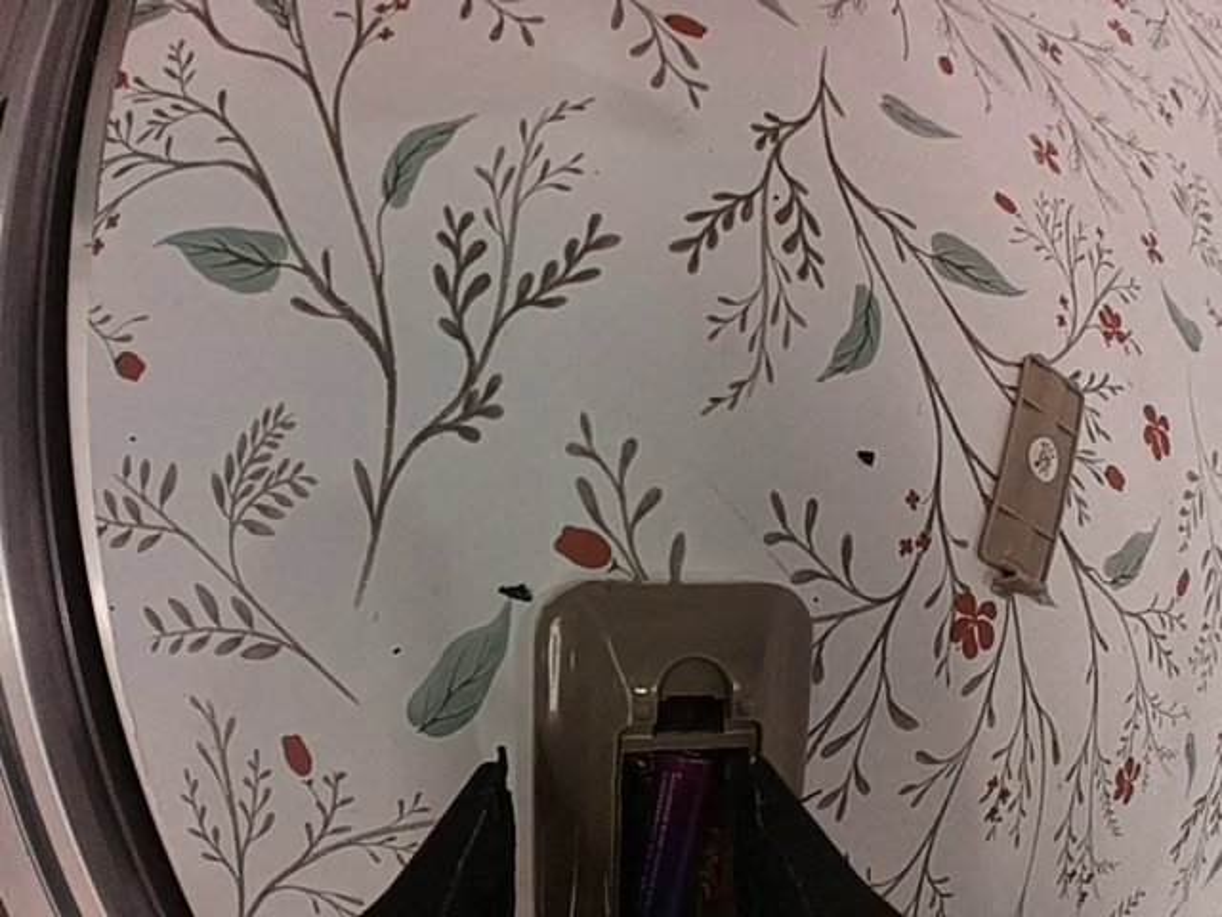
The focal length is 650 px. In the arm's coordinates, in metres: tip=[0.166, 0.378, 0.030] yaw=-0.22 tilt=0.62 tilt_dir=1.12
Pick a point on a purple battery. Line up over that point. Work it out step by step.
Purple battery: pixel (680, 774)
Going straight down, the gripper lands at: (620, 781)
Error right in the image ~ 0.009 m
Error up in the image ~ 0.000 m
Image right, in the arm's axes = (cos(yaw), sin(yaw)) = (cos(-0.22), sin(-0.22)) = (0.976, -0.218)
Image up, in the arm's axes = (-sin(yaw), cos(yaw)) = (0.218, 0.976)
Move = error right * image right + error up * image up = 0.009 * (0.976, -0.218) + 0.000 * (0.218, 0.976) = (0.009, -0.002) m
Goal = tip + move = (0.166, 0.378) + (0.009, -0.002) = (0.175, 0.376) m
Distance to move = sqrt(0.009**2 + (-0.002)**2) = 0.009 m
Lined up before the move (within 0.02 m)? 0.009 < 0.02, so yes
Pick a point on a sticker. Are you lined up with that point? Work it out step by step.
Sticker: pixel (1045, 463)
Going straight down, the gripper lands at: (620, 781)
Error right in the image ~ 0.111 m
Error up in the image ~ 0.054 m
Image right, in the arm's axes = (cos(yaw), sin(yaw)) = (cos(-0.22), sin(-0.22)) = (0.976, -0.218)
Image up, in the arm's axes = (-sin(yaw), cos(yaw)) = (0.218, 0.976)
Move = error right * image right + error up * image up = 0.111 * (0.976, -0.218) + 0.054 * (0.218, 0.976) = (0.120, 0.029) m
Goal = tip + move = (0.166, 0.378) + (0.120, 0.029) = (0.286, 0.407) m
Distance to move = sqrt(0.120**2 + 0.029**2) = 0.123 m
Lined up (within 0.02 m)? 0.123 >= 0.02, so no
